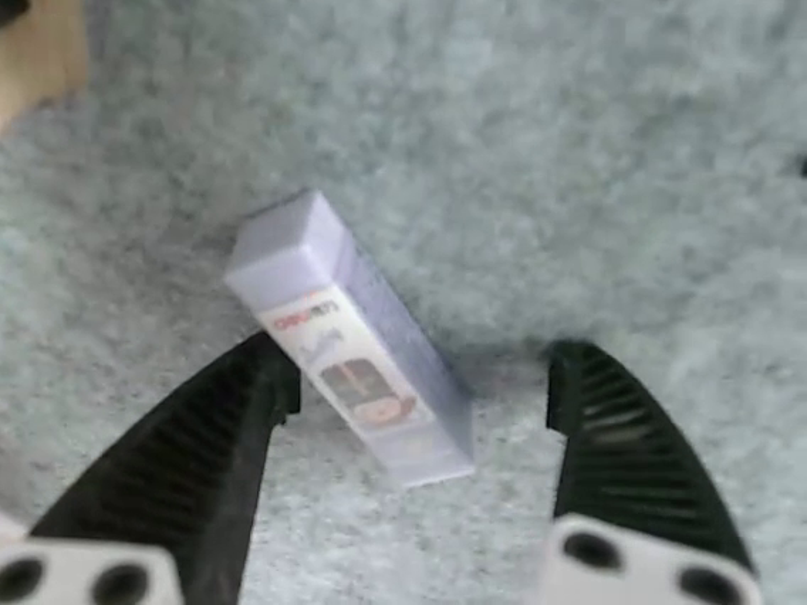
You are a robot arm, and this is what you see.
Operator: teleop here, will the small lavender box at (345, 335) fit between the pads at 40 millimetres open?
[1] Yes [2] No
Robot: [1]
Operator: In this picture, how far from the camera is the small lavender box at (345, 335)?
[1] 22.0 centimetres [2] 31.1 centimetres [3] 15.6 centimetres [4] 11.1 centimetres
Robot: [4]
